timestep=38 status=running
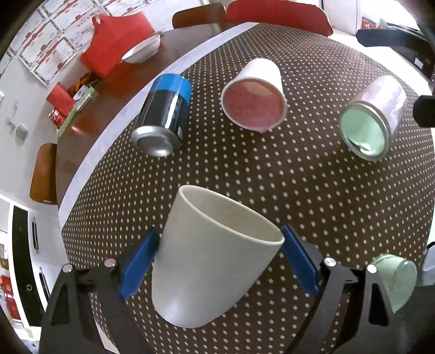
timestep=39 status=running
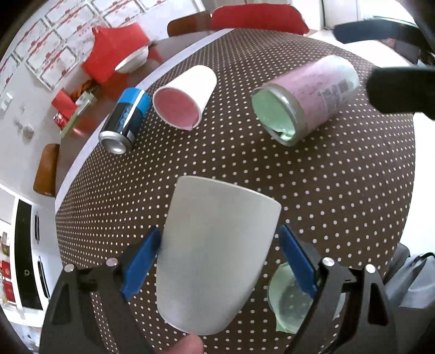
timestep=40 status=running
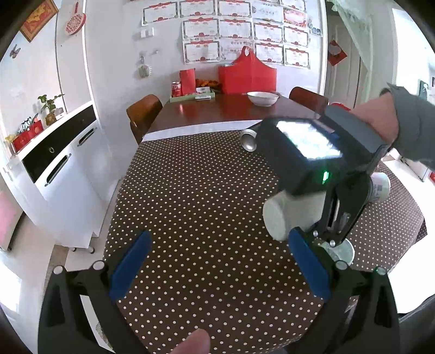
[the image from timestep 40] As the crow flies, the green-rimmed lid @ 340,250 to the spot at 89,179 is 147.4 centimetres.
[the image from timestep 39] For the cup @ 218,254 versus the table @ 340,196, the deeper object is the table.
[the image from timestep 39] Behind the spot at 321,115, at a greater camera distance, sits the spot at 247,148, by 5.7 centimetres.
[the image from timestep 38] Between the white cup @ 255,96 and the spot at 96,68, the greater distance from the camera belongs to the spot at 96,68.
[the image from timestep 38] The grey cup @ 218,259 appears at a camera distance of 7.9 centimetres.
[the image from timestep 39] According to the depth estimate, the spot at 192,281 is 8.3 centimetres from the camera.
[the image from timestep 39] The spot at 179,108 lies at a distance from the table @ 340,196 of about 22.0 centimetres.
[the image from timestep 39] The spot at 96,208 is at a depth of 23.8 centimetres.
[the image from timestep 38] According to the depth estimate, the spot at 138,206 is 20.9 centimetres from the camera.
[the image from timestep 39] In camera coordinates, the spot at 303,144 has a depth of 17.0 centimetres.
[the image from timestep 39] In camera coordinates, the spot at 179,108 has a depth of 20.9 centimetres.
